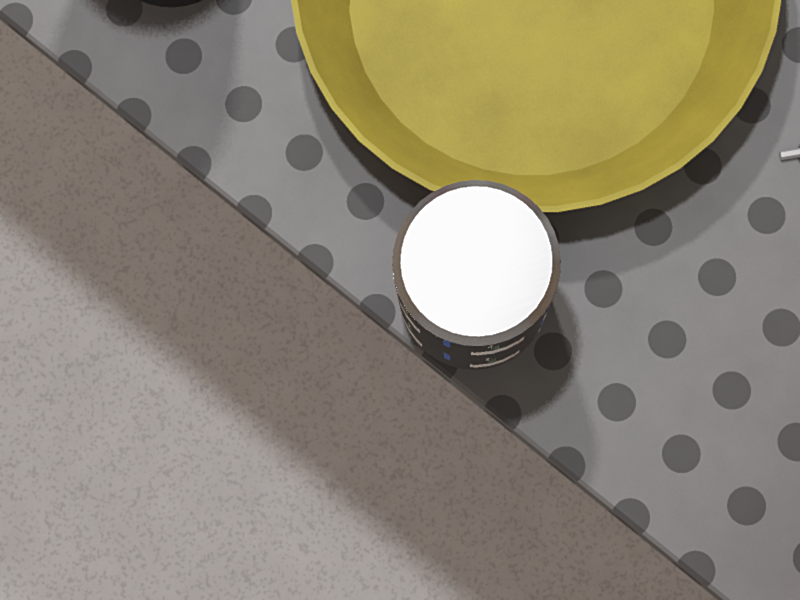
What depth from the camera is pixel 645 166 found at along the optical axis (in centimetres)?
83.4

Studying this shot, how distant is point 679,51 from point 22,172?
39.59 inches

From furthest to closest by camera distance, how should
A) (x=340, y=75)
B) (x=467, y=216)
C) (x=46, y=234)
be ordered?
(x=46, y=234)
(x=340, y=75)
(x=467, y=216)

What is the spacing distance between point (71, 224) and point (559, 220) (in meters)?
0.95

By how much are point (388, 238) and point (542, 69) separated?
0.12 metres

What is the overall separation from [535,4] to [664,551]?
0.28 m

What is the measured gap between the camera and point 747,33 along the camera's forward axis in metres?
0.84

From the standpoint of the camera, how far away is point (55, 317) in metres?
1.71

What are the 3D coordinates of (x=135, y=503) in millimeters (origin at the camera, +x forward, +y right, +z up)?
(1679, -259, -199)

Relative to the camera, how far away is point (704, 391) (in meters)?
0.85

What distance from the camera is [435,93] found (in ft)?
2.85

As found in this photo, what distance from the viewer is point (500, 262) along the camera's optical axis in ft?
2.46

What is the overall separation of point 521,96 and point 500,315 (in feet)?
0.54

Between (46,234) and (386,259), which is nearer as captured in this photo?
(386,259)

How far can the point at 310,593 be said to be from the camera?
65.41 inches

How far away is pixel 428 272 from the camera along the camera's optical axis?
29.53 inches

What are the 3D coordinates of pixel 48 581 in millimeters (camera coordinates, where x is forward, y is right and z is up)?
(1671, -342, -274)

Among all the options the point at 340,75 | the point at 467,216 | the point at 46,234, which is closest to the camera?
the point at 467,216

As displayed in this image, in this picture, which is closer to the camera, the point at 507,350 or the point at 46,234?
the point at 507,350

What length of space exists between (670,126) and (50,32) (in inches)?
12.62

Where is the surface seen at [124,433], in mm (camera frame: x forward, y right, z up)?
(1689, -271, -131)

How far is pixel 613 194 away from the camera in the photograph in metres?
0.82

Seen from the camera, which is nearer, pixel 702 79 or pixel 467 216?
pixel 467 216
